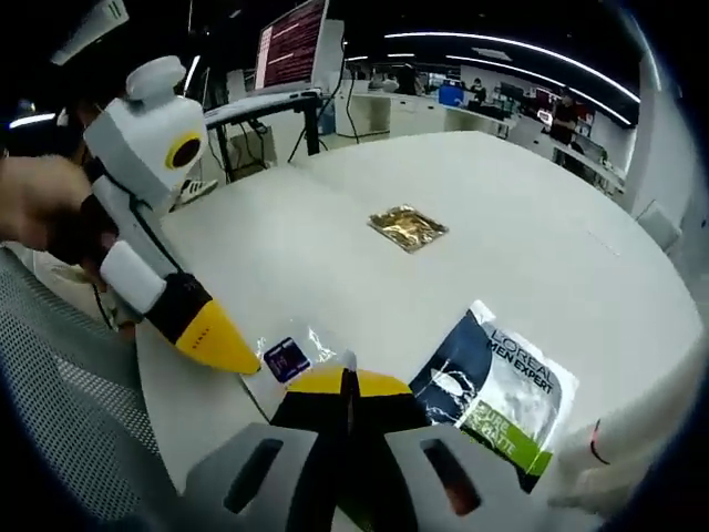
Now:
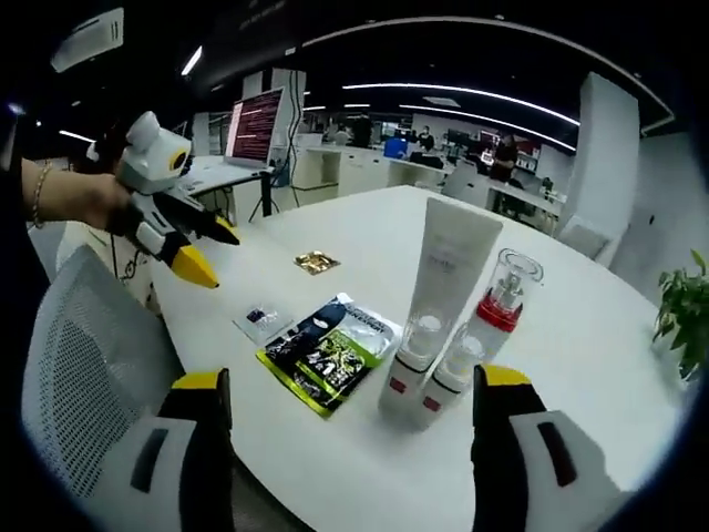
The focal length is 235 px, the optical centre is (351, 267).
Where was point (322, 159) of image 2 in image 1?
[370, 105]
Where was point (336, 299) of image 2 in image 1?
[470, 317]
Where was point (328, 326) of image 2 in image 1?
[464, 390]
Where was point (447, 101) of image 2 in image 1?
[498, 54]
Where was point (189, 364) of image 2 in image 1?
[173, 458]
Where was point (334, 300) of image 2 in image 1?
[466, 320]
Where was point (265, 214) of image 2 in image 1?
[311, 152]
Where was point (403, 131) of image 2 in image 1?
[452, 82]
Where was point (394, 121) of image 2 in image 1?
[441, 72]
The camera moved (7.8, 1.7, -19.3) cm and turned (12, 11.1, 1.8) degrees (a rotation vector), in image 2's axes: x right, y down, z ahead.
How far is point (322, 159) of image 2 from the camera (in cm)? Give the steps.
Same point in image 1: (370, 105)
Lens distortion: too large to triangulate
Depth by eye ~ 362.4 cm
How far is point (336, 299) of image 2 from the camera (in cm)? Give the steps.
Same point in image 1: (470, 317)
Lens distortion: too large to triangulate
Depth by eye ~ 34.9 cm
